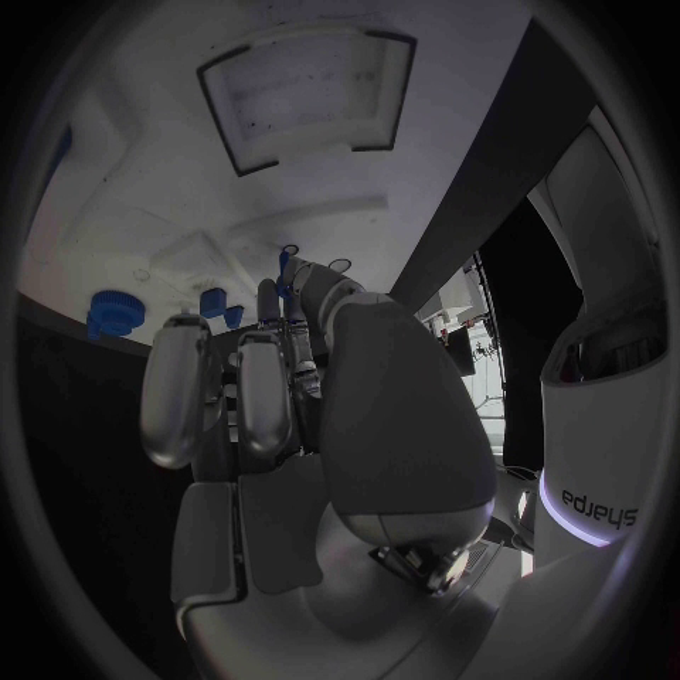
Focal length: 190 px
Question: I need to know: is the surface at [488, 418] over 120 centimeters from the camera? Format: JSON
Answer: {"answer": true}

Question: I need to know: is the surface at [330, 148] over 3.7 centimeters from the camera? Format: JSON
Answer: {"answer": true}

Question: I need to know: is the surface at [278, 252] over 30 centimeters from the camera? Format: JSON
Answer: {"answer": false}

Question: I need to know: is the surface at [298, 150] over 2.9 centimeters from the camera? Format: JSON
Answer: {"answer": true}

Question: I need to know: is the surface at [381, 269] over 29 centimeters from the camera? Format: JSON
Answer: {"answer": false}

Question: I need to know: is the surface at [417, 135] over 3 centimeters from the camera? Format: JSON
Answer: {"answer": true}

